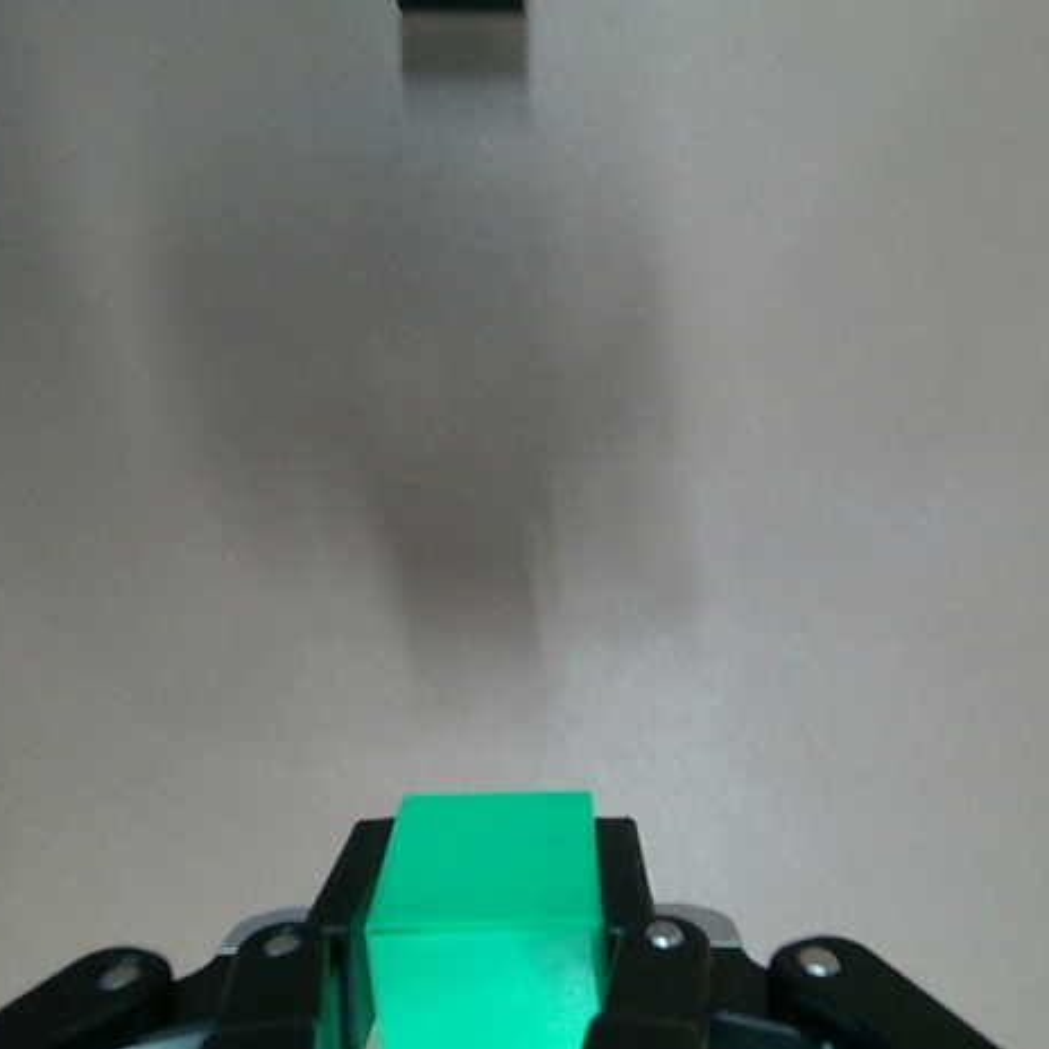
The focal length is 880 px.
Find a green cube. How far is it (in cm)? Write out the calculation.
Location: (489, 939)
Edges: (367, 939), (602, 939)
Size in the image = 602 - 367 = 235 px
Actual size ≈ 3.3 cm
Distance from the camera = focal length × actual size / size in the image = 880 × 3.3 / 235 = 12.4 cm
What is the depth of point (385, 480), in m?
0.248
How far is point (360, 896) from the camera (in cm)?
13.1
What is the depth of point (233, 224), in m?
0.241
